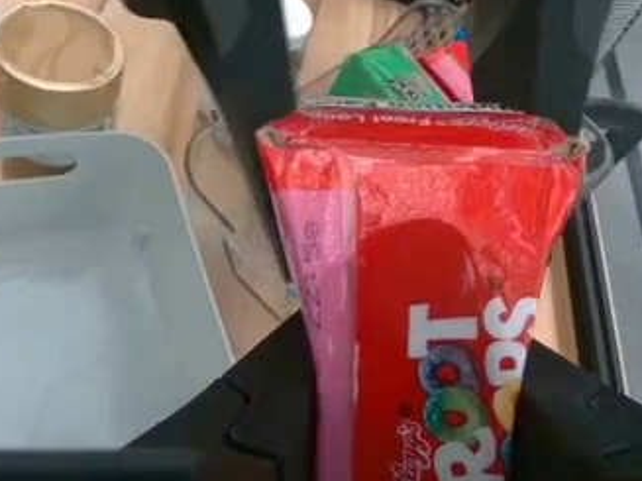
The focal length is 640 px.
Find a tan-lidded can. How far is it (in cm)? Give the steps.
Pixel: (57, 48)
Opposite edges: (53, 2), (62, 129)
Span in pixels = sqrt((62 - 53)**2 + (129 - 2)**2) = 127 px
Real span ~ 6.2 cm
Depth = focal length * real span / span in pixels = 640 * 6.2 / 127 = 31.2 cm
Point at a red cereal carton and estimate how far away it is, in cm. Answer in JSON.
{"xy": [432, 191], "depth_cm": 7.7}
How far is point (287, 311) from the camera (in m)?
0.391
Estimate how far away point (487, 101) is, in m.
0.136
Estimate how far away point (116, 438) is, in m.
0.314
